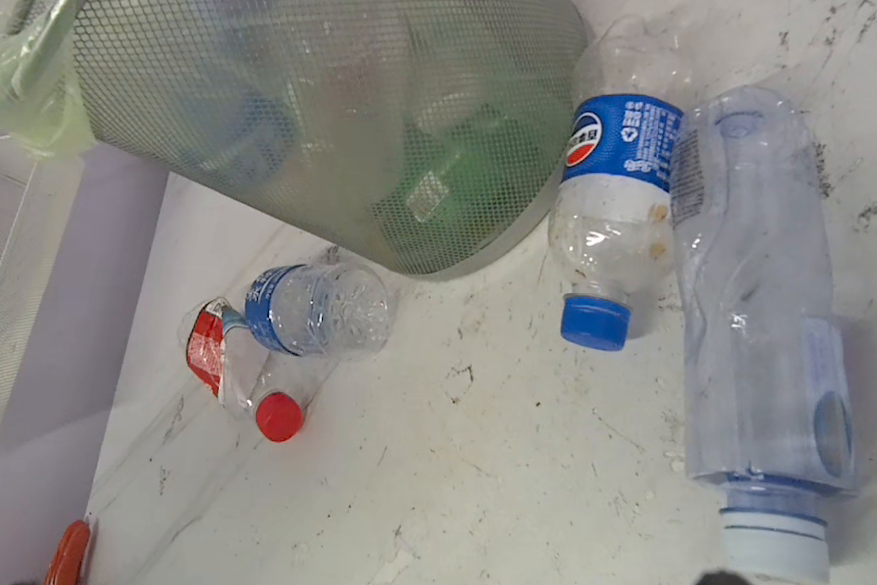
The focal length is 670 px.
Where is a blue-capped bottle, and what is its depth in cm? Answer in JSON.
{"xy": [613, 235], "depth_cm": 32.0}
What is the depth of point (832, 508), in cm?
25.4
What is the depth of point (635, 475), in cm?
31.4
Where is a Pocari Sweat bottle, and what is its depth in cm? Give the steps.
Position in the image: (772, 438)
Endpoints: (752, 87), (777, 577)
Size in pixels = √((777 − 752)² + (577 − 87)²) = 491 px
Real size ≈ 18.1 cm
Depth = focal length × real size / size in pixels = 670 × 18.1 / 491 = 24.7 cm
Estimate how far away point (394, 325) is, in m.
0.480
